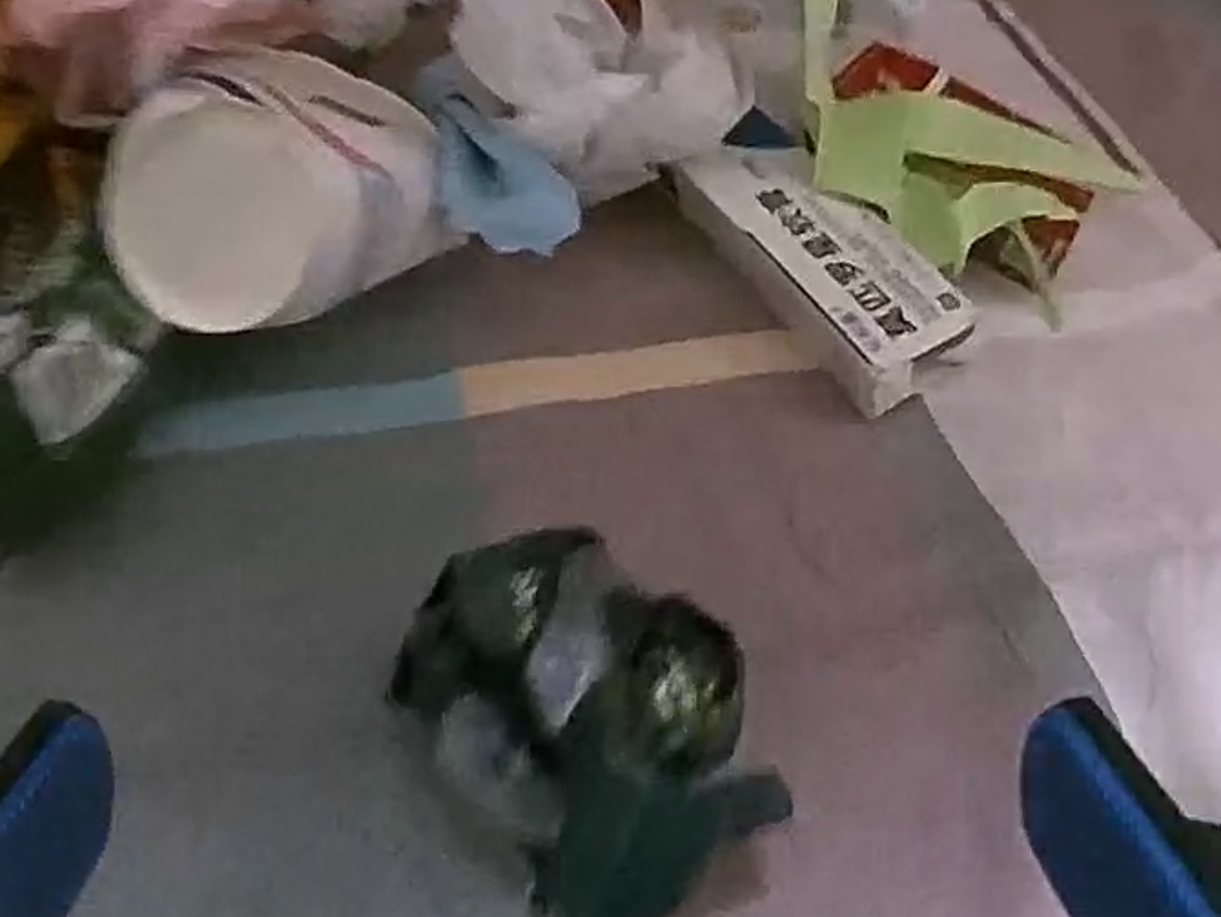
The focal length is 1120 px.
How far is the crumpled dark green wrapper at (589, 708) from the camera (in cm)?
18.7
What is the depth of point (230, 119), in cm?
21.8
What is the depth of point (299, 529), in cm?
24.2
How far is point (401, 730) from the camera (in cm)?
21.5
